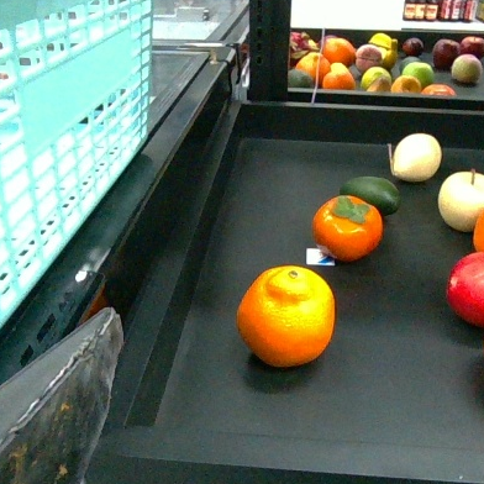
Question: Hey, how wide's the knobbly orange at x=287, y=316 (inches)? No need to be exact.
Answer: Approximately 4 in.

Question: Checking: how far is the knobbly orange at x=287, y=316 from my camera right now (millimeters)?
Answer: Approximately 466 mm.

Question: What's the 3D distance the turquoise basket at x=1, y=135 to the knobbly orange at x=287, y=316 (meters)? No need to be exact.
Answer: Approximately 0.29 m.

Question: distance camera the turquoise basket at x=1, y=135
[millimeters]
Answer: Approximately 264 mm.

